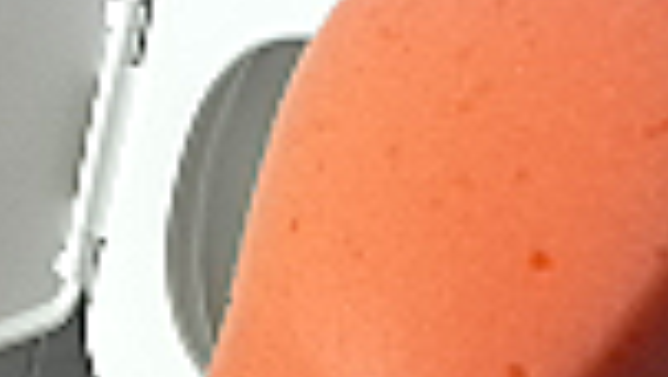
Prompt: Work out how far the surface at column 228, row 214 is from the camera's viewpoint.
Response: 436 millimetres or so.

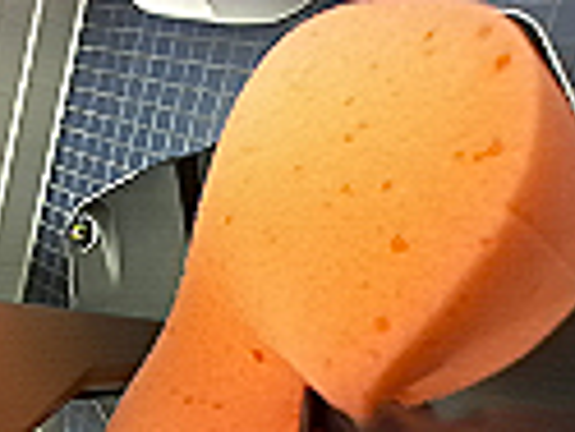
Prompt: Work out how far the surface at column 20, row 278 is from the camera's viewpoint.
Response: 1009 millimetres or so.

